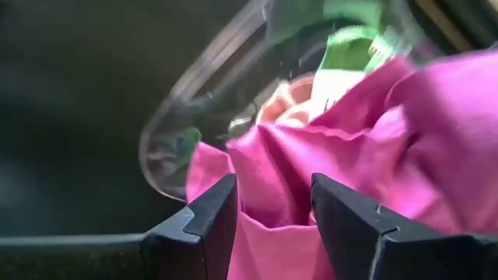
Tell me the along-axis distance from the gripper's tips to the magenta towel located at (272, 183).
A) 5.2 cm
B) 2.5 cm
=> B
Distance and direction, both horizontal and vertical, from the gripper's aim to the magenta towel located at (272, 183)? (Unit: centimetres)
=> Left by 0.0 cm, down by 1.5 cm
